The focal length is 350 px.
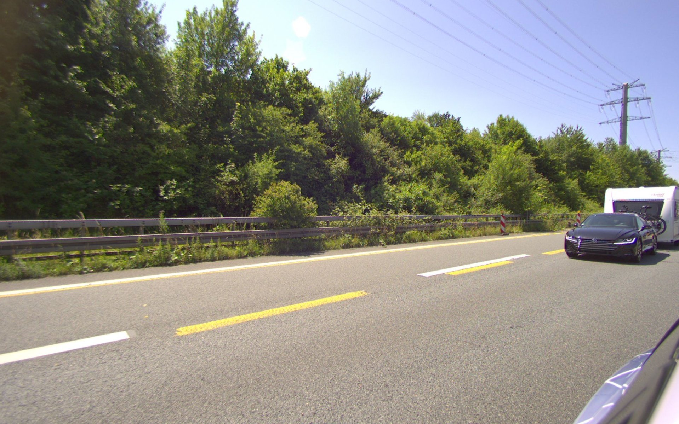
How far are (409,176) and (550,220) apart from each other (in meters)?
13.0

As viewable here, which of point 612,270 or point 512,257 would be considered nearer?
point 612,270

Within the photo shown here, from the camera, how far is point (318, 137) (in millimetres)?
20461

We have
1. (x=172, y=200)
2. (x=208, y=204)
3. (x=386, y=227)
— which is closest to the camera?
(x=172, y=200)

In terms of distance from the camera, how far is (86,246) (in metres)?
8.49

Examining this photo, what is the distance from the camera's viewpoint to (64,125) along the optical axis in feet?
40.3

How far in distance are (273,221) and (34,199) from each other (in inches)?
295

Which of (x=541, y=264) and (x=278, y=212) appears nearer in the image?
(x=541, y=264)

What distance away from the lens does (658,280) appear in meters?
7.51

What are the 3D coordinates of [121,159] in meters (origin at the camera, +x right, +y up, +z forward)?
(-8.37, 1.94, 13.36)

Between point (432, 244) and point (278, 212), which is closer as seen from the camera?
point (278, 212)

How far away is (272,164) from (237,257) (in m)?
5.59

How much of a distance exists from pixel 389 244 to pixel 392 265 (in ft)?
17.3

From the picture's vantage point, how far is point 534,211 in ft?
88.6

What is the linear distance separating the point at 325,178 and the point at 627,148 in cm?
8721

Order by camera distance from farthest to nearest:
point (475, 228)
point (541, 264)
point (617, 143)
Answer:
point (617, 143) → point (475, 228) → point (541, 264)

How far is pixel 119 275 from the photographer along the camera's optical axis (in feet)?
25.3

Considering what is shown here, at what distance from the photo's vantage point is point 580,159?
187ft

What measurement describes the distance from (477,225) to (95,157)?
733 inches

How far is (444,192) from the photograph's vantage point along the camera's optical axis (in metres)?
22.4

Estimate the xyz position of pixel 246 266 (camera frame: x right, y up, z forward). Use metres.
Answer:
(-2.36, -1.33, 8.92)

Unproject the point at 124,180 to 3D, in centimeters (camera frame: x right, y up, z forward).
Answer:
(-819, 116, 1327)

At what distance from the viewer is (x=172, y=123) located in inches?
578
